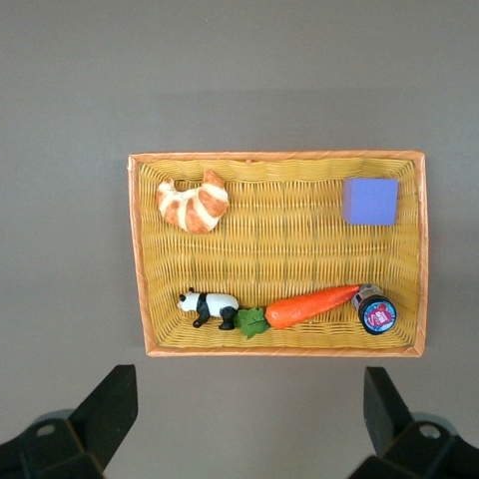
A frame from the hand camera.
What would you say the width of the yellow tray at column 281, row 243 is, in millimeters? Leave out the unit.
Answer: 278
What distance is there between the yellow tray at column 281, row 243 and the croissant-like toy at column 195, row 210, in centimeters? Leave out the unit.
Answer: 13.9
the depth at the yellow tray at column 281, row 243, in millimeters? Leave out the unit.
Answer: 582
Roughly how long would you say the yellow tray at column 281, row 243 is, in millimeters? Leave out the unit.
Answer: 396
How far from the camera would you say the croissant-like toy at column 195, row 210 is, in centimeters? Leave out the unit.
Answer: 53.1
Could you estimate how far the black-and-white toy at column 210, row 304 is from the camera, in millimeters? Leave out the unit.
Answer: 566
